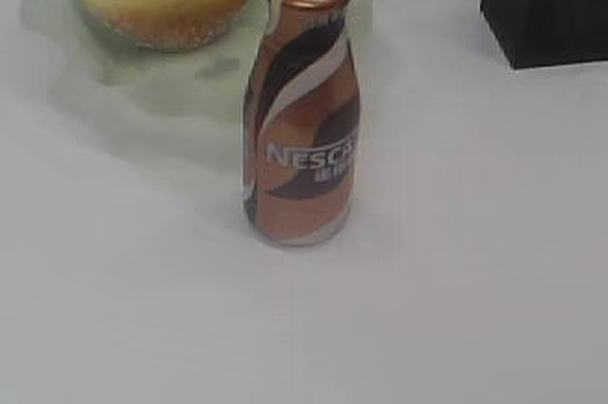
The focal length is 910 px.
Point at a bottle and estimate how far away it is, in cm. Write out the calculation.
Pixel: (303, 113)
Endpoints: (249, 82), (356, 82)
Apparent size = 356 − 249 = 107 px
Actual size ≈ 5.0 cm
Distance from the camera = focal length × actual size / apparent size = 910 × 5.0 / 107 = 42.5 cm
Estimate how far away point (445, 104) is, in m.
0.562
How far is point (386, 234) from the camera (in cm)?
49.1
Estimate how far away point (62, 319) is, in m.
0.453
